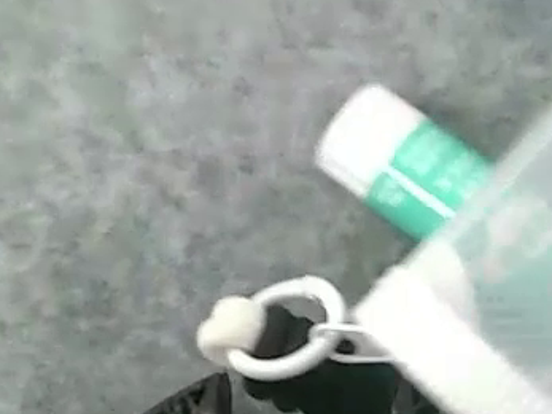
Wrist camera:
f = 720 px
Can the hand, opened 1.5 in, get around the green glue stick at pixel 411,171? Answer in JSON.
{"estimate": true}
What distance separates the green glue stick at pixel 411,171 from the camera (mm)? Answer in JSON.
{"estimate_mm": 145}
